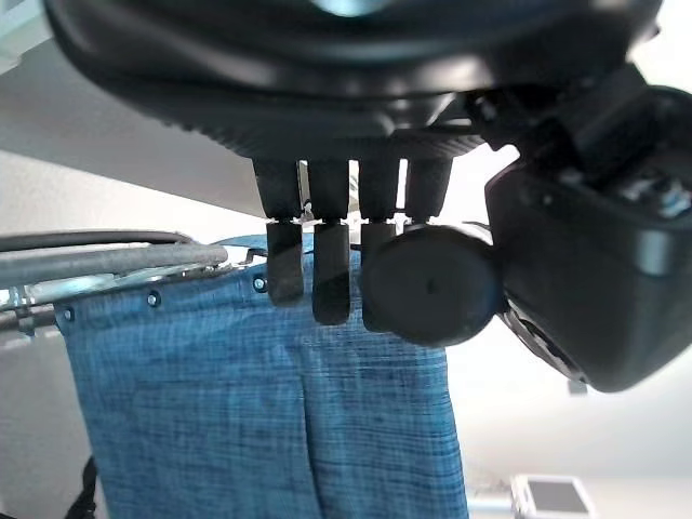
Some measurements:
In this photo, of pixel <164, 340> and pixel <433, 210>, the one closer to the camera is pixel <433, 210>.
In this photo, of pixel <413, 489> and pixel <85, 317>, the one closer to the camera is pixel <413, 489>.
In this photo, of pixel <189, 247> and pixel <590, 94>, the one closer to the camera is pixel <590, 94>.
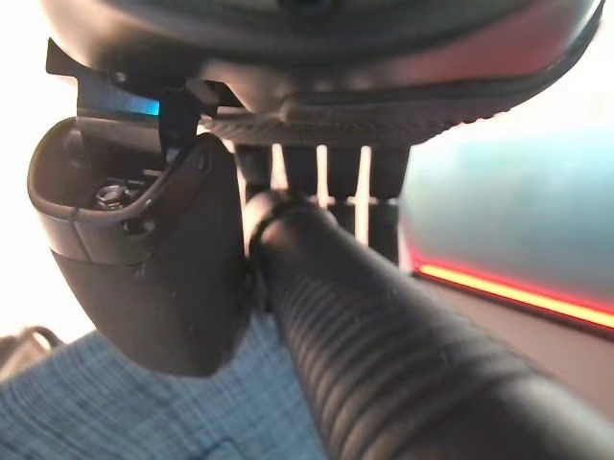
In this photo, of pixel <364, 368> and pixel <200, 367>, the one closer to the camera is pixel <364, 368>.
In this photo, of pixel <196, 27> and pixel <207, 110>, the one closer to the camera is pixel <196, 27>.
